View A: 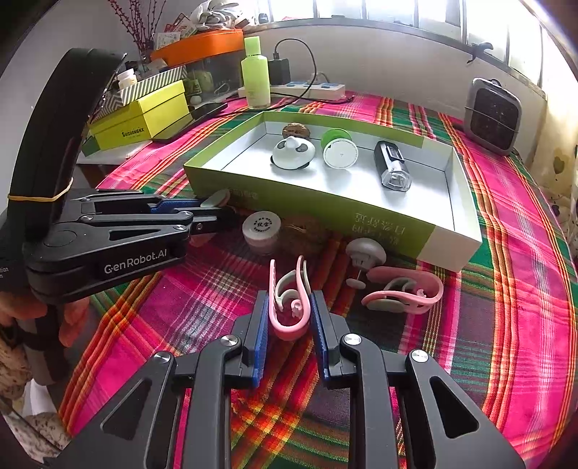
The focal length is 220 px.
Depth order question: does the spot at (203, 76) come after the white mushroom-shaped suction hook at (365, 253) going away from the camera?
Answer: Yes.
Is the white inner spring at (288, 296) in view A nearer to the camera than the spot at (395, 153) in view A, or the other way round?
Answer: white inner spring at (288, 296) in view A
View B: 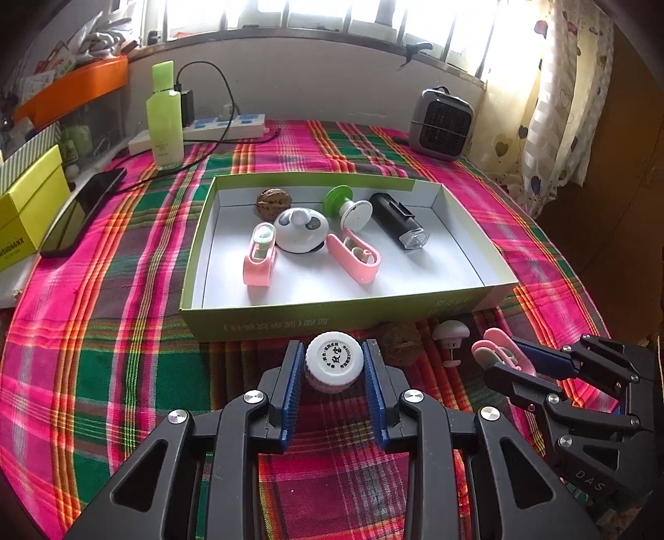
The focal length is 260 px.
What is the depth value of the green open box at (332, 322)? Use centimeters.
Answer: 14.4
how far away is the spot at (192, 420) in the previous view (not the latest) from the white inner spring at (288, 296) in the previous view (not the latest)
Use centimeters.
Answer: 8.4
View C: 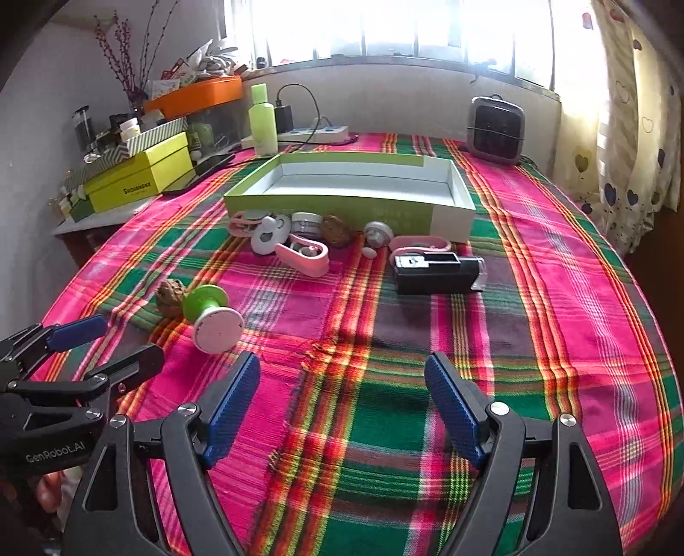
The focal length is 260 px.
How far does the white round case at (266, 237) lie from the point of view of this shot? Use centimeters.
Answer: 21.5
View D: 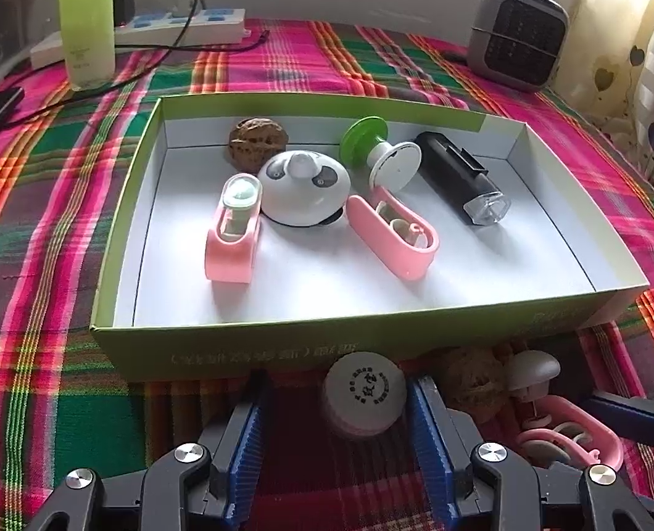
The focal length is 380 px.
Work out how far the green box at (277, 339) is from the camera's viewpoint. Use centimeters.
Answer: 10.8
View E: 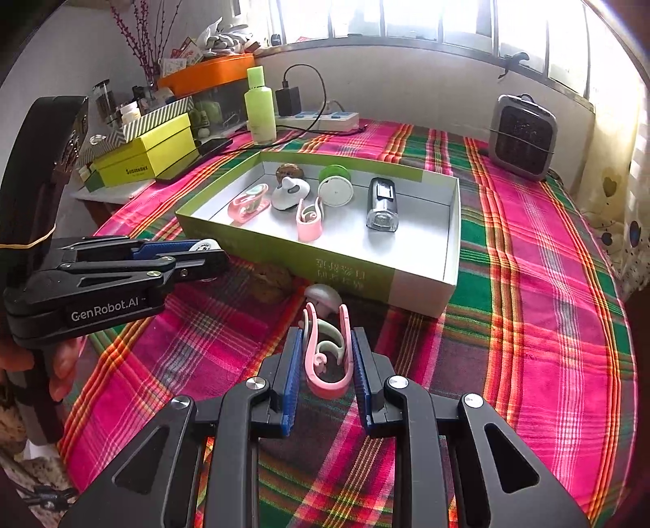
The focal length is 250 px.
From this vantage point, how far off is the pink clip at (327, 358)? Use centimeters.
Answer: 11.8
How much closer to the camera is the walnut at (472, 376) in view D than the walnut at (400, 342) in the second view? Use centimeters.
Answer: 2.4
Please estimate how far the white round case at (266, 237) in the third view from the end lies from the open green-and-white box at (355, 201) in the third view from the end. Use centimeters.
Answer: 8.1
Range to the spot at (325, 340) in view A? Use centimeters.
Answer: 7.7
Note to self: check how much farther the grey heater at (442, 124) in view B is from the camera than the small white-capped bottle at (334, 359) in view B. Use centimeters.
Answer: 25.4
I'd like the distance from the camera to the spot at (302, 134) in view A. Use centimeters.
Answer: 23.0
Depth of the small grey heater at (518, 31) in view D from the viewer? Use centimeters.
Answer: 33.7
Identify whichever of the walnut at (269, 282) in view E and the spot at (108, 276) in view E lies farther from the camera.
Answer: walnut at (269, 282) in view E
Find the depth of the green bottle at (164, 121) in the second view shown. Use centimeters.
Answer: 22.3
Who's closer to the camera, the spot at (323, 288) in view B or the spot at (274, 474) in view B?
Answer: spot at (274, 474) in view B
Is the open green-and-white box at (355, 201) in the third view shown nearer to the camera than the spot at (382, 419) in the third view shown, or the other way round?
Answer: spot at (382, 419) in the third view shown
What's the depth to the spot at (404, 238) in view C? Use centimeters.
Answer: 20.1
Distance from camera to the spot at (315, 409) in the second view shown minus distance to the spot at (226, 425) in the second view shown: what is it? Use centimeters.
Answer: 6.6
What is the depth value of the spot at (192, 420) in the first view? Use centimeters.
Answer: 4.0
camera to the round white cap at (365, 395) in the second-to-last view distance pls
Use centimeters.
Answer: 11.4
